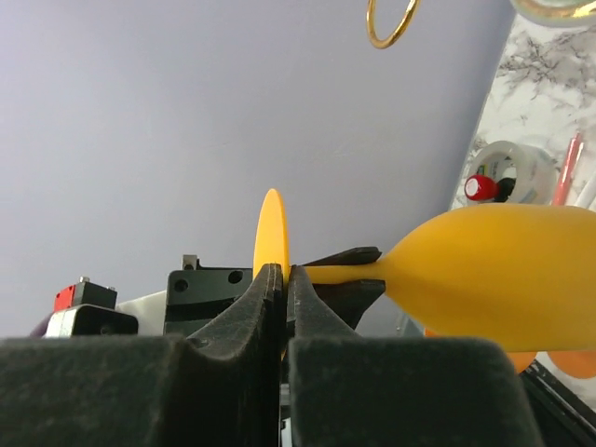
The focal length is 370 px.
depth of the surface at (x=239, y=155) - 57.9 cm.
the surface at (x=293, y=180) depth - 61.1 cm.
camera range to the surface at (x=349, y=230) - 66.5 cm.
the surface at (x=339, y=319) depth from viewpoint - 8.8 cm.
